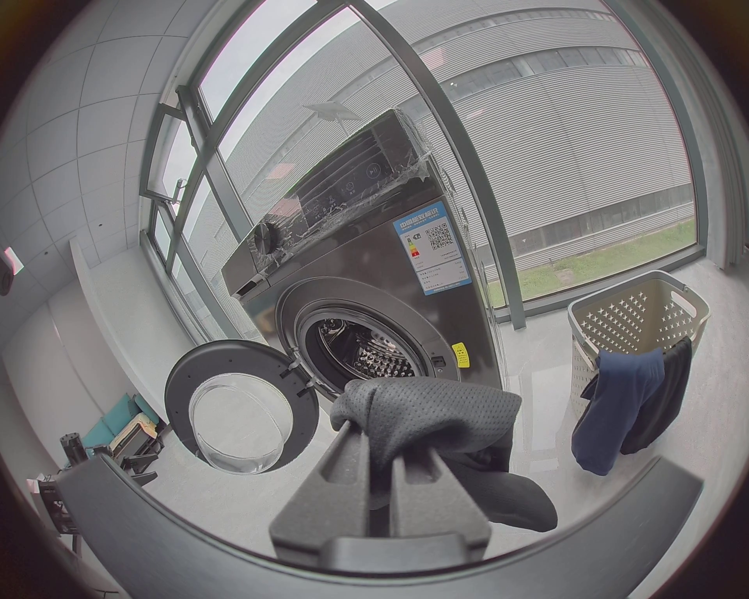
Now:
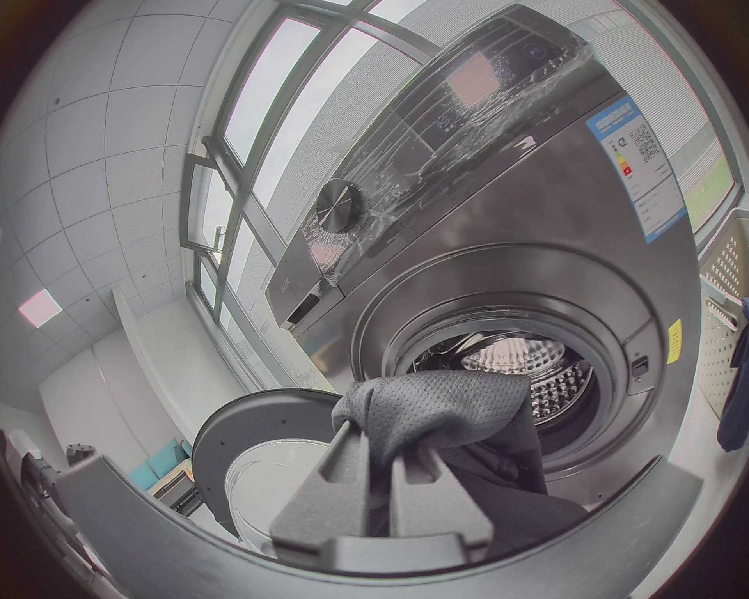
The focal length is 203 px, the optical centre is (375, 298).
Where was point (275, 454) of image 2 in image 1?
[225, 383]
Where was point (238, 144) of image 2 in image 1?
[211, 100]
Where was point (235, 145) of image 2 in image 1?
[208, 100]
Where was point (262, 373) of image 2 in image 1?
[210, 326]
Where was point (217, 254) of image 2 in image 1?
[175, 205]
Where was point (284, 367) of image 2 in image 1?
[230, 318]
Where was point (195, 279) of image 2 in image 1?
[150, 227]
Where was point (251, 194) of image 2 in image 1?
[215, 152]
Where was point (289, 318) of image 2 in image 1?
[237, 292]
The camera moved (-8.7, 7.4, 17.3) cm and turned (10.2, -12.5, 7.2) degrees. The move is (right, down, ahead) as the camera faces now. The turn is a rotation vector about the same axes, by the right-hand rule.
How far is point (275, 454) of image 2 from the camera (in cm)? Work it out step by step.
Same point in image 1: (225, 383)
Lens distortion: too large to triangulate
Depth ≈ 26.8 cm
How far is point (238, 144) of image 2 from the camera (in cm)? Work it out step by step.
Same point in image 1: (211, 100)
Lens distortion: too large to triangulate
Depth ≈ 131.7 cm
